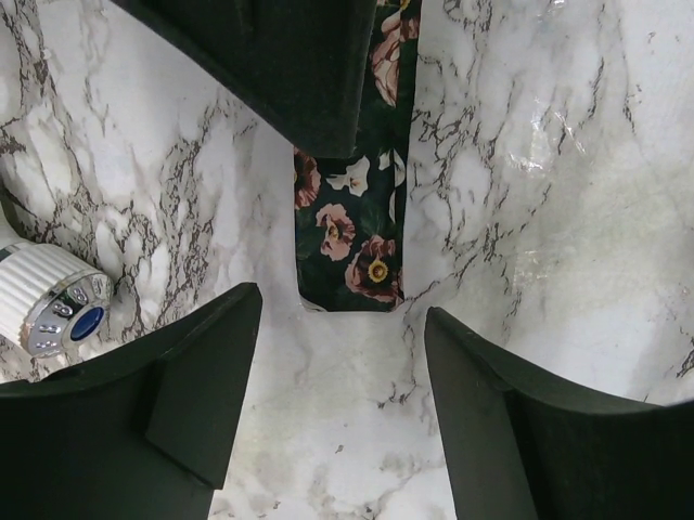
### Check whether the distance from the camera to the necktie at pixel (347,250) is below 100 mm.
No.

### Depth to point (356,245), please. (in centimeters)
About 13.7 cm.

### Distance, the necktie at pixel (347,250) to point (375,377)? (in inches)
About 2.7 in.

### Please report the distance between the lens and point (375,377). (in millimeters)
About 182 mm.

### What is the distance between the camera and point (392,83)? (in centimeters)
About 13.0 cm.

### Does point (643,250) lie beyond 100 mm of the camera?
Yes.

